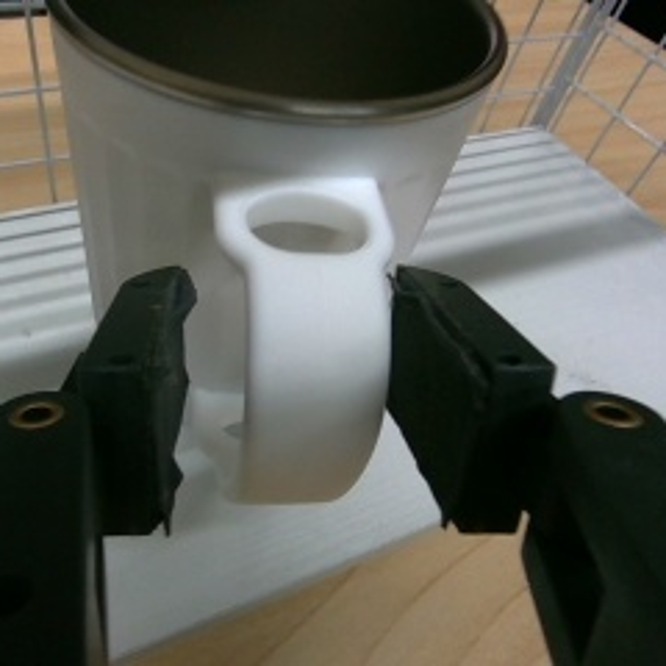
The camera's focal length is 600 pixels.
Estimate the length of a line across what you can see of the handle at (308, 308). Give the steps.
Actual size ≈ 5.1 cm
Edges: (301, 182), (320, 500)
Apparent size = √((320 - 301)² + (500 - 182)²) = 319 px
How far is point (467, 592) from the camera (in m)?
0.163
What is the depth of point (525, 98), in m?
0.336
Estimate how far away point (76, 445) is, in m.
0.066
